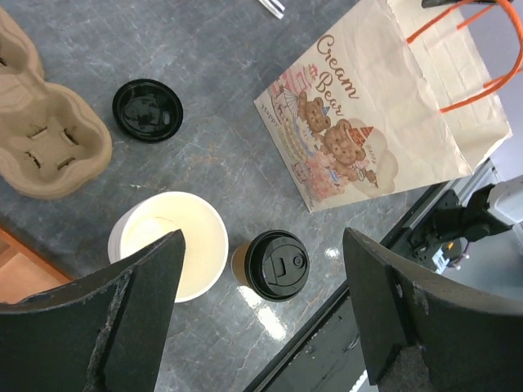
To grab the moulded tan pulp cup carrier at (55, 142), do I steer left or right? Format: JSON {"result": "left"}
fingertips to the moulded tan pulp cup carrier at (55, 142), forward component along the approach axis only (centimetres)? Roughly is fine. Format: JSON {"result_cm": 20}
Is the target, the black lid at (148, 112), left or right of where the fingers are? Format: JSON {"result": "left"}
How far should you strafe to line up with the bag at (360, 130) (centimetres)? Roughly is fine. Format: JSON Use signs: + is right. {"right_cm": 11}
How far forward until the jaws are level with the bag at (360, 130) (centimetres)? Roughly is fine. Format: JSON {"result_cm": 22}
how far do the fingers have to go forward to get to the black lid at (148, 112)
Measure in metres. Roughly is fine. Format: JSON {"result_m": 0.29}
